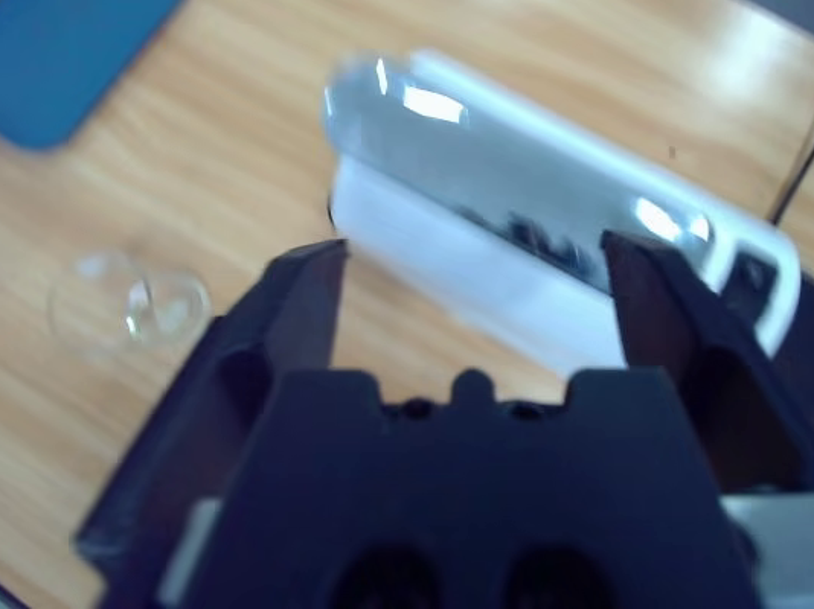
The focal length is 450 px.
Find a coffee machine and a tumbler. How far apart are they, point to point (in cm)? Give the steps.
Coffee machine: pixel (535, 245), depth ≈ 18.2 cm
Tumbler: pixel (131, 306), depth ≈ 38.6 cm
Gap across the image ≈ 32.0 cm
Depth gap = 38.6 − 18.2 = 20.4 cm
Straight-line distance = √(gap across the image² + depth gap²) = √(32.0² + 20.4²) = 37.9 cm
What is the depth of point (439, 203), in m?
0.185
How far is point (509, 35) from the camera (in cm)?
44.3
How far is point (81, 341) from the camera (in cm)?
37.9
